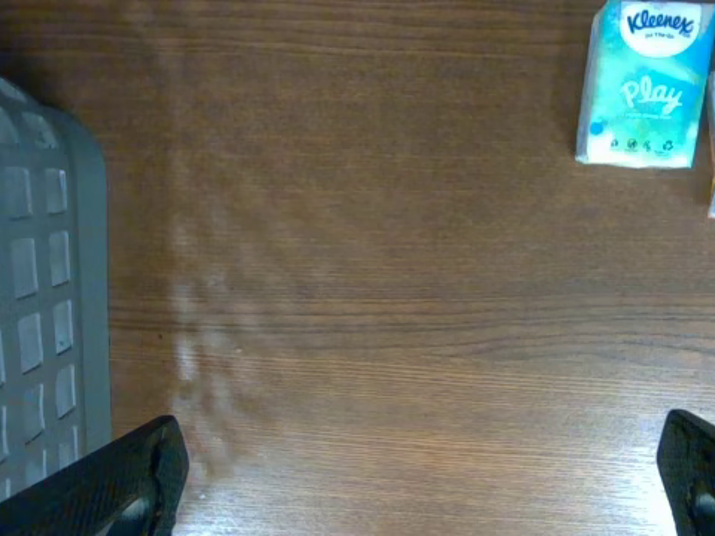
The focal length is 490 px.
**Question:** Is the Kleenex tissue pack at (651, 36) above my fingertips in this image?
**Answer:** yes

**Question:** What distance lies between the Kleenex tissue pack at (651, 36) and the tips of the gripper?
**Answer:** approximately 22.1 cm

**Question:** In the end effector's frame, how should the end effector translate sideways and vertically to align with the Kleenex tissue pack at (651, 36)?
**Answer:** right: 10.6 cm, then up: 7.1 cm

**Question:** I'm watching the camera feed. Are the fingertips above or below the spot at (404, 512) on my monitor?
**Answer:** above

